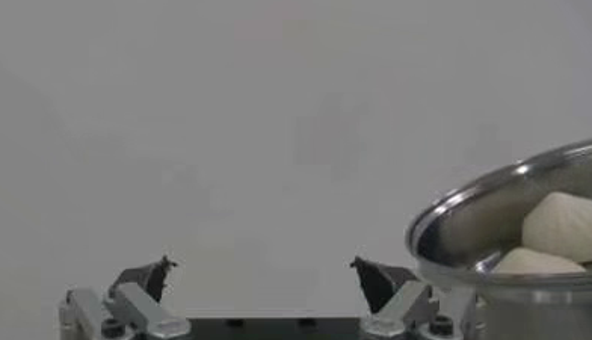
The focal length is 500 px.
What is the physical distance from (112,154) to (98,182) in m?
0.04

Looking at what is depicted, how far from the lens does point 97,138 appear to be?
24.00 inches

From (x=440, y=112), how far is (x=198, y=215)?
0.34m

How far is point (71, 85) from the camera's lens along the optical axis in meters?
0.60

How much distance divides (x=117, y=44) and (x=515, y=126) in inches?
20.91

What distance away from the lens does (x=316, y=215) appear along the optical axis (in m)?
0.67

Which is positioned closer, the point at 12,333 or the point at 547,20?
the point at 12,333

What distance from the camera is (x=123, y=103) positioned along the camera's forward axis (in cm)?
61.0

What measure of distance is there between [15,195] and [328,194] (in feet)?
1.33

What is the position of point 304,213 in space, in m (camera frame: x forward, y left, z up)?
(0.662, -0.008, -0.057)

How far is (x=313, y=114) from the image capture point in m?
0.65

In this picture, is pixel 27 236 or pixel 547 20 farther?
pixel 547 20

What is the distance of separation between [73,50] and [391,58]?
1.339ft

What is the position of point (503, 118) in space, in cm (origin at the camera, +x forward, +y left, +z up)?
(68.8, -27.0, 6.8)

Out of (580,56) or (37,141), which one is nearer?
(37,141)

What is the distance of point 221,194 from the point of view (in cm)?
64.2

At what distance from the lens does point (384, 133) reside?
666mm

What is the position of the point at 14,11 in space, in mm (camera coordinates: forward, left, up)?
(577, 353, 199)

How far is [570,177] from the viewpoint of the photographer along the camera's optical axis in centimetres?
49.2

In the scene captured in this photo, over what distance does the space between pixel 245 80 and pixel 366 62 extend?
6.22 inches

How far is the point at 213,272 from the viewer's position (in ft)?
2.14
